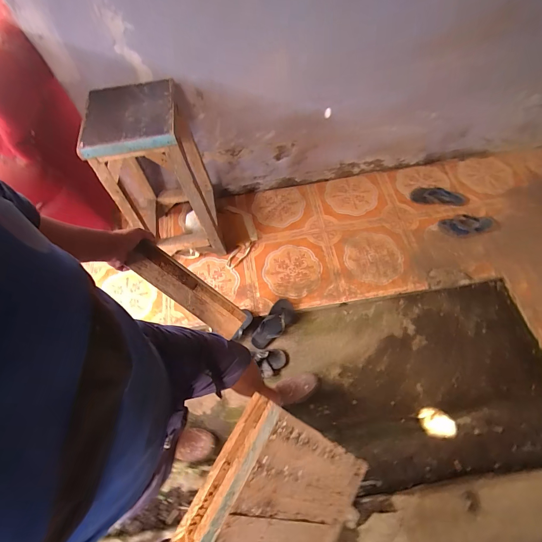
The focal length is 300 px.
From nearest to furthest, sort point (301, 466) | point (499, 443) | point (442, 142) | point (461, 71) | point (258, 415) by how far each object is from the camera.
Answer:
point (258, 415) < point (301, 466) < point (499, 443) < point (461, 71) < point (442, 142)

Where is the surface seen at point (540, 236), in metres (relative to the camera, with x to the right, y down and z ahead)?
(1.308, -0.169, 1.443)

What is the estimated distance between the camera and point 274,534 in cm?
56.5

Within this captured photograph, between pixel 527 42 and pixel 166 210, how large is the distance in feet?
5.671

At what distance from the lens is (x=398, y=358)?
1279 millimetres

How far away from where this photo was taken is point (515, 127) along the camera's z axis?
60.86 inches

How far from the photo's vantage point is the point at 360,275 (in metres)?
1.426

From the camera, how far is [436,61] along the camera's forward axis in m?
1.141

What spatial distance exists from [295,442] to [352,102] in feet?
4.019

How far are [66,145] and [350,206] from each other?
125.8 cm

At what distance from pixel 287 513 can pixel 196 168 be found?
1.274m

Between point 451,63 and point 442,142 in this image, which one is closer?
point 451,63

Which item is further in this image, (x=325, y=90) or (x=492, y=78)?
(x=492, y=78)

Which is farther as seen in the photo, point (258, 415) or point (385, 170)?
point (385, 170)

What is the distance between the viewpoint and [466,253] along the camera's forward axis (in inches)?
56.59

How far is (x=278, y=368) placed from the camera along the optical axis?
127.0cm

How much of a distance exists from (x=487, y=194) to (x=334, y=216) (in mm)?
824

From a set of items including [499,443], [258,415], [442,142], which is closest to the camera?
[258,415]

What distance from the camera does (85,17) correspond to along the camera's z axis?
101.3 cm

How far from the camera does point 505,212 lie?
1.521m

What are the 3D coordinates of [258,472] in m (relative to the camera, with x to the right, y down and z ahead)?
(-0.021, 0.337, 0.496)

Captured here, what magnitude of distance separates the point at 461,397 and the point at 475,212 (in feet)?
3.023

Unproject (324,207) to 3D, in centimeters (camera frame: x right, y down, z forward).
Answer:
(28.6, -33.8, 158.4)
